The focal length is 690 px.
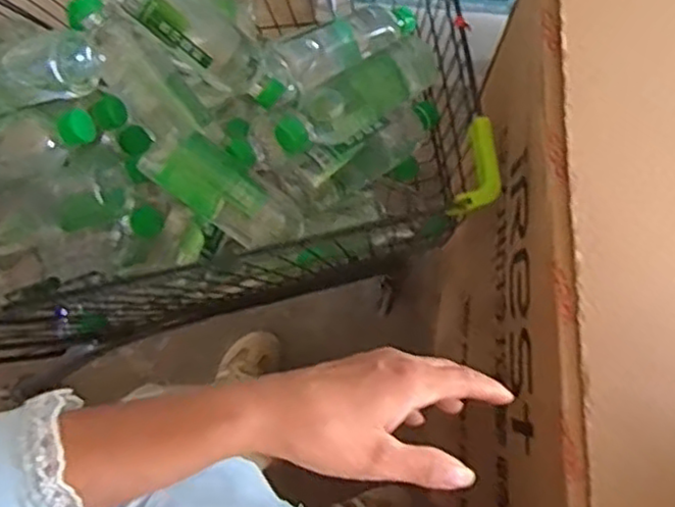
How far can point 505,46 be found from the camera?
776 millimetres

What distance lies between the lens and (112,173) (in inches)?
27.29

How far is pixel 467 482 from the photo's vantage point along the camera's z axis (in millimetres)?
388

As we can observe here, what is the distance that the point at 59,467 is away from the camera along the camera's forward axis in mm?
351

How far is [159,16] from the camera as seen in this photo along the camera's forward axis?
0.683 m

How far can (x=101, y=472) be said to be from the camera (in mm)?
357

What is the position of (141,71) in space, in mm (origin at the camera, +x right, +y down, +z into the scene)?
(-212, -201, 758)

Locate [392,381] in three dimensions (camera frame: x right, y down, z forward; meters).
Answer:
(0.030, 0.064, 0.371)

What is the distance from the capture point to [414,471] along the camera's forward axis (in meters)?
0.371

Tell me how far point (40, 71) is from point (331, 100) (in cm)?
28.2

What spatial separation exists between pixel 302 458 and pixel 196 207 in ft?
1.386

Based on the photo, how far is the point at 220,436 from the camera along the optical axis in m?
0.353

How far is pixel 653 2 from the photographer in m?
0.544

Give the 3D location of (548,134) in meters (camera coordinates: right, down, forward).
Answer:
(0.176, -0.100, 0.554)

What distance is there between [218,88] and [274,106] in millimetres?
101

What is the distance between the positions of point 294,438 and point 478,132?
1.145ft
